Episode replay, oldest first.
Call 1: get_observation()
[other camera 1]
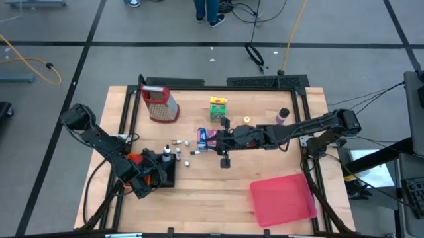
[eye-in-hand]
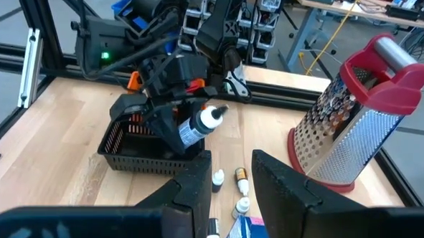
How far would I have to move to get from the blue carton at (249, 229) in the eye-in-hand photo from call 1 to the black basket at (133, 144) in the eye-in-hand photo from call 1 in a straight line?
About 27.5 centimeters, straight-line.
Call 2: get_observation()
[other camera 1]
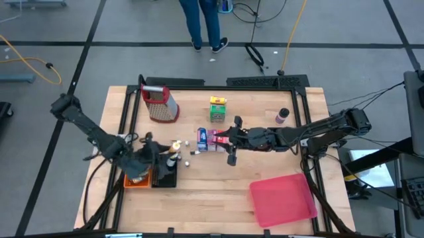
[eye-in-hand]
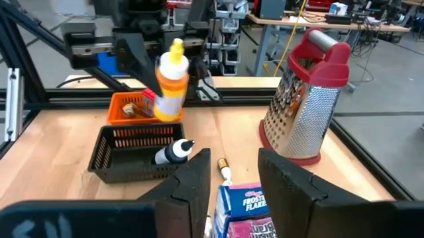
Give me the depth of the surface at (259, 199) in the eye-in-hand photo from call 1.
9.3 centimeters, roughly.
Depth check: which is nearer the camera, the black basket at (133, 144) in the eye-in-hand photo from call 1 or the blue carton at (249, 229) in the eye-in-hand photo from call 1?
The blue carton is closer.
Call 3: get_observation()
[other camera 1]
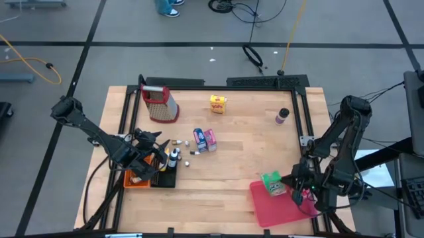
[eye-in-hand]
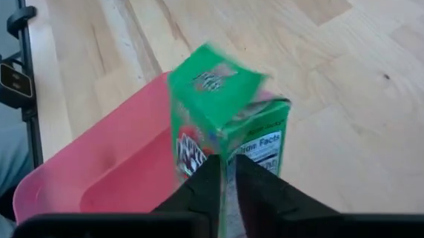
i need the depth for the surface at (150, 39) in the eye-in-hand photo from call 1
The camera is 32.4 centimeters from the surface at (150, 39) in the eye-in-hand photo from call 1.
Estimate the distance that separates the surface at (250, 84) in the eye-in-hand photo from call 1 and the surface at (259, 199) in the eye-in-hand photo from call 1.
Looks like 53.2 centimeters.
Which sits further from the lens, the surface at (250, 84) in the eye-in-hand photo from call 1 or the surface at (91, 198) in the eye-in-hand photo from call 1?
The surface at (250, 84) in the eye-in-hand photo from call 1 is the farther one.
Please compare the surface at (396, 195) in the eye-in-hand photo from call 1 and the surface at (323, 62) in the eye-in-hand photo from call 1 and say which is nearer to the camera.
The surface at (396, 195) in the eye-in-hand photo from call 1 is closer.
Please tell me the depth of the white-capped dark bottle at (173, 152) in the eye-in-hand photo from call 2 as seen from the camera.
About 33.9 centimeters from the camera.
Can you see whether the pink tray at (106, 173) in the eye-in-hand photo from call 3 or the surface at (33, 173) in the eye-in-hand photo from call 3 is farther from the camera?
That's the pink tray at (106, 173) in the eye-in-hand photo from call 3.
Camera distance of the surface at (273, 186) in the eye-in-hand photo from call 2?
Around 8.4 centimeters.
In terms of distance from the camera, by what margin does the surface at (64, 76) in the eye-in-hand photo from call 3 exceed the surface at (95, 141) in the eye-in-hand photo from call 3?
It's 11.8 centimeters farther away.
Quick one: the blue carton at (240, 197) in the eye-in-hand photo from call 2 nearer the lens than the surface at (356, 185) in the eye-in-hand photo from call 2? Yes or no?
Yes
